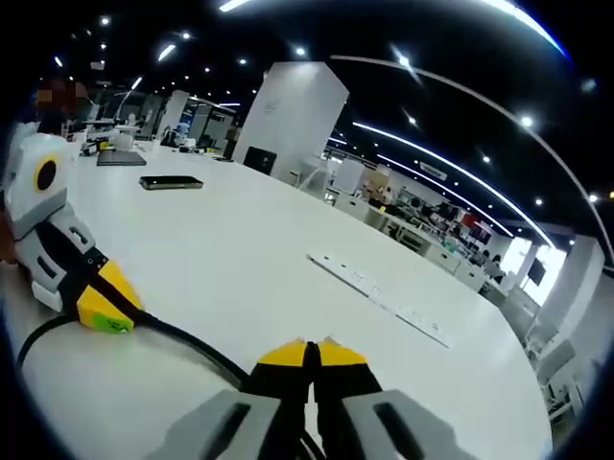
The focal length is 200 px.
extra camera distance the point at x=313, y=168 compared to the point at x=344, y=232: 173 centimeters
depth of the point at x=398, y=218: 210 centimeters
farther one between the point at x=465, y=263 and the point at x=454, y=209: the point at x=454, y=209
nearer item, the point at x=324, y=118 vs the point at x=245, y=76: the point at x=324, y=118
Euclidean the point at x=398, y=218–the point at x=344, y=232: 178 centimeters
